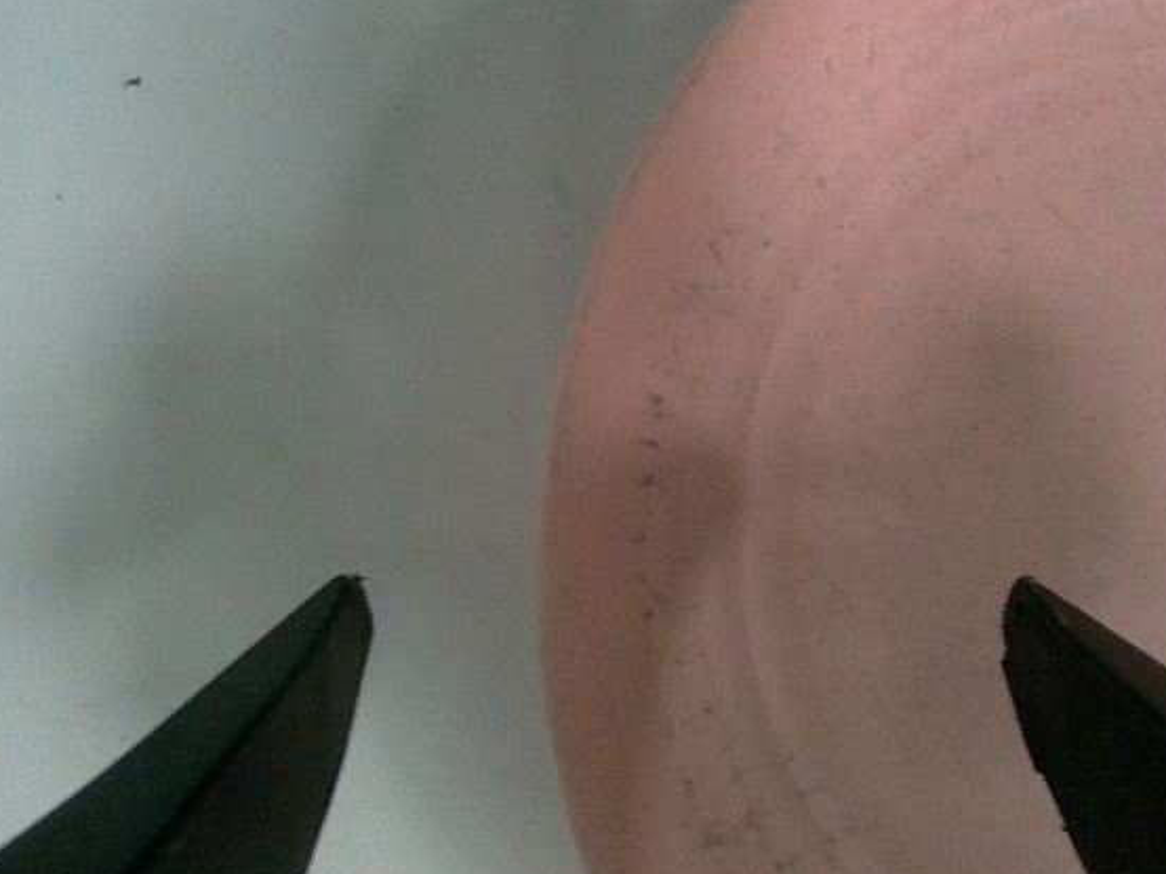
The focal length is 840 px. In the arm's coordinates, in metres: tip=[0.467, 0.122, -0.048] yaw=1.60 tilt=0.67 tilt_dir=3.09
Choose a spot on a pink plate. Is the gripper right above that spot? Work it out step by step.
Pink plate: pixel (916, 346)
Going straight down, the gripper lands at: (647, 575)
Offset right in the image ≈ 0.043 m
Offset up in the image ≈ 0.036 m
Image right, in the arm's axes = (cos(yaw), sin(yaw)) = (cos(1.60), sin(1.60)) = (-0.029, 1.000)
Image up, in the arm's axes = (-sin(yaw), cos(yaw)) = (-1.000, -0.029)
Move = offset right × image right + offset up × image up = 0.043 × (-0.029, 1.000) + 0.036 × (-1.000, -0.029) = (-0.037, 0.042) m
New position = tip + move = (0.467, 0.122) + (-0.037, 0.042) = (0.430, 0.164) m
Length of the move = √((-0.037)² + 0.042²) = 0.056 m
Lined up (within 0.02 m)? 0.056 ≥ 0.02, so no
